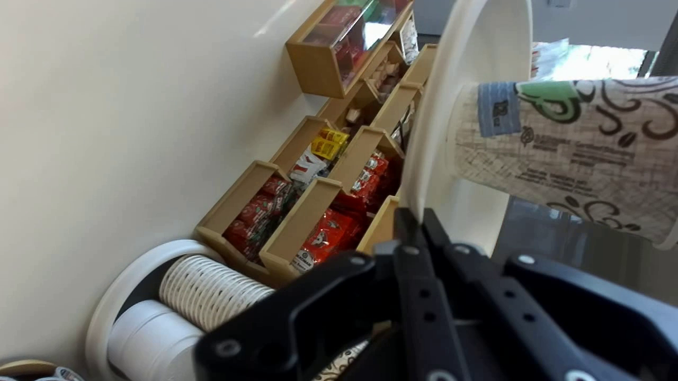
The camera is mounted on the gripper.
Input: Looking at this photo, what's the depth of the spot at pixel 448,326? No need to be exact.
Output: 3 inches.
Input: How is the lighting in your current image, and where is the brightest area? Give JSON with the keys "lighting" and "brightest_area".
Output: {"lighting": "uneven, with a bright background and a dark gripper in the foreground", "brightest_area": "upper right, behind the cup"}
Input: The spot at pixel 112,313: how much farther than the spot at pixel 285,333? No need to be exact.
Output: 16 inches.
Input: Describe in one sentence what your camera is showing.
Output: A black gripper is in front of a tilted view of a pale counter with a patterned paper cup, a wooden organizer holding small packets, and stacks of white lids or cups in a round holder.
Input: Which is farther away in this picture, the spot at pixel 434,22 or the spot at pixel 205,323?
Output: The spot at pixel 434,22, I'd say.
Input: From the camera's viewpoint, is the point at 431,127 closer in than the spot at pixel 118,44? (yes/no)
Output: Yes.
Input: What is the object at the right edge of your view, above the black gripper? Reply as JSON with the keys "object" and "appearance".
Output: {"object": "paper cup", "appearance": "beige with brown swirls and coffee bean shapes, plus a bit of green and blue"}
